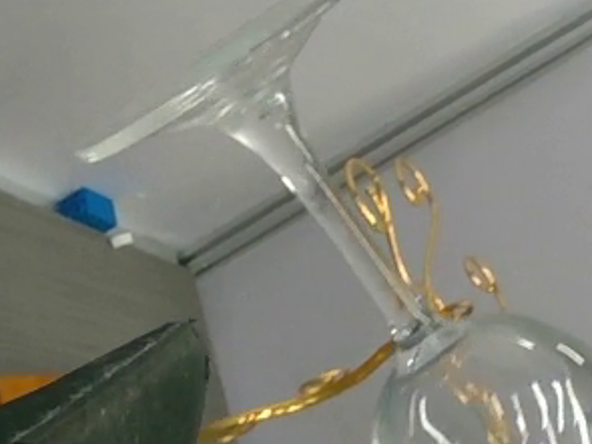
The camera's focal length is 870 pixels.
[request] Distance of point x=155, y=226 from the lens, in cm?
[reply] The depth is 99.1 centimetres.
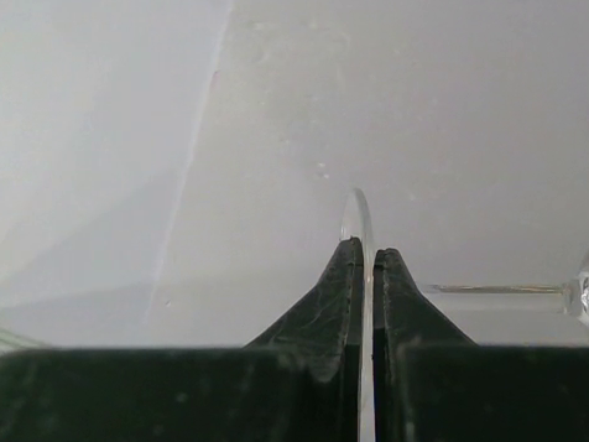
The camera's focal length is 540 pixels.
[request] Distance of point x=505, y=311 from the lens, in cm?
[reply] The depth is 58.6 centimetres.
